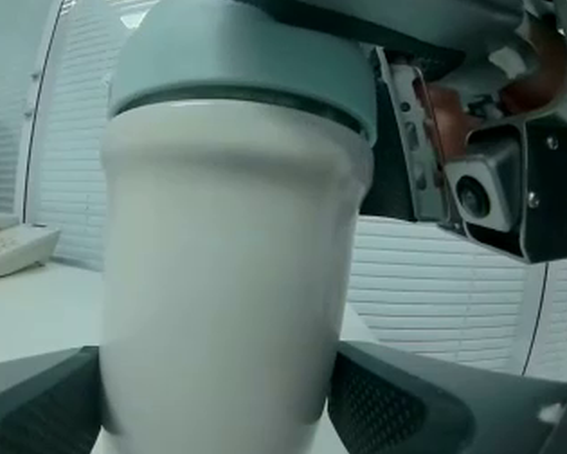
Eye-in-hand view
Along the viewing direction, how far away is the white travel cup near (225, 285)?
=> about 2.0 inches
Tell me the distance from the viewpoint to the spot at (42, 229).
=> about 14.7 inches
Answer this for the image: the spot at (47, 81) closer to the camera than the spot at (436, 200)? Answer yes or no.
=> no
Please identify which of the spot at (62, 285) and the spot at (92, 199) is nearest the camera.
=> the spot at (62, 285)
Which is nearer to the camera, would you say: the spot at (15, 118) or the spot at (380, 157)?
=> the spot at (380, 157)
